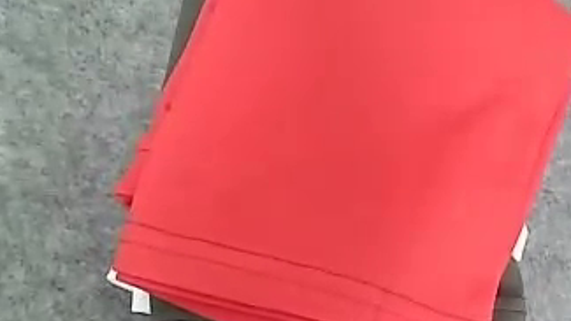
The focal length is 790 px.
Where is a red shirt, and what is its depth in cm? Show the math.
Pixel: (352, 151)
Opposite edges: (175, 64), (541, 183)
Size in the image = sqrt((541 - 175)^2 + (183 - 64)^2) = 385 px
Real size ≈ 15.0 cm
Distance = focal length * real size / size in the image = 790 * 15.0 / 385 = 30.8 cm
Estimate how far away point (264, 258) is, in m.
0.27
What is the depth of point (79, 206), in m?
0.31
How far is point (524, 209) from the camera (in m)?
0.32
